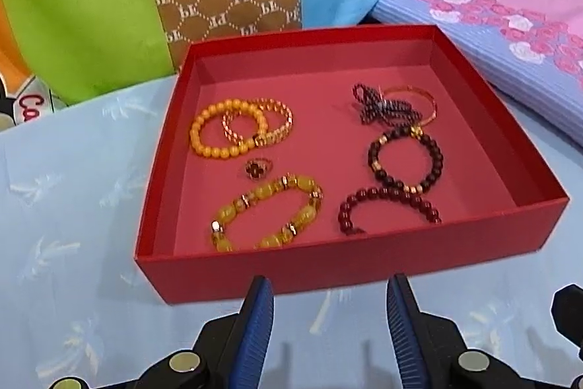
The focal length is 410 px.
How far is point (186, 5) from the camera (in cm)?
34.4
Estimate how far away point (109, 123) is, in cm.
34.1
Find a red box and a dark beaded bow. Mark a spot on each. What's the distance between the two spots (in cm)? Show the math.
Red box: pixel (501, 186), depth ≈ 28.0 cm
Dark beaded bow: pixel (377, 108), depth ≈ 32.9 cm
Offset in the image plane ≈ 10.7 cm
Depth offset = 32.9 - 28.0 = 4.9 cm
Distance = sqrt(offset in the image plane^2 + depth offset^2) = sqrt(10.7^2 + 4.9^2) = 11.8 cm
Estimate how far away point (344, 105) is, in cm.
35.4
